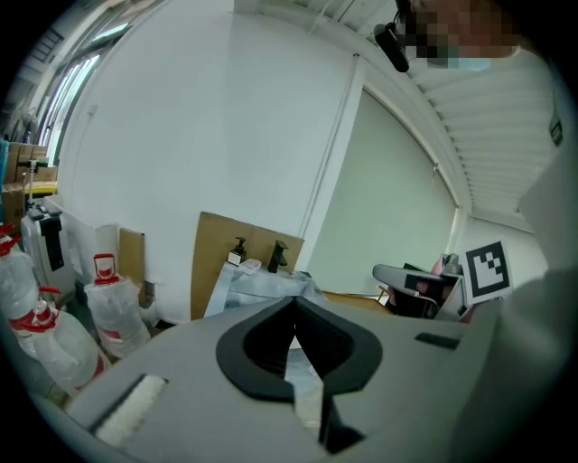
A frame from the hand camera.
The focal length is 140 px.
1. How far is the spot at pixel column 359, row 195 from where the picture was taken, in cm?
Around 109 cm.
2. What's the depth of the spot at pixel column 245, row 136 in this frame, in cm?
63 cm, roughly.
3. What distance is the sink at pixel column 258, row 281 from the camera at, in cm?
The sink at pixel column 258, row 281 sits about 66 cm away.
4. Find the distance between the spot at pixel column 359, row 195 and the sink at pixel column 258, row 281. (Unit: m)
That's roughly 1.04 m.
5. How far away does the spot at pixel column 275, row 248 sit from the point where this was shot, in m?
Somewhere near 0.69 m.
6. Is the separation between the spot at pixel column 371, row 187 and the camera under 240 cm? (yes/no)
Yes
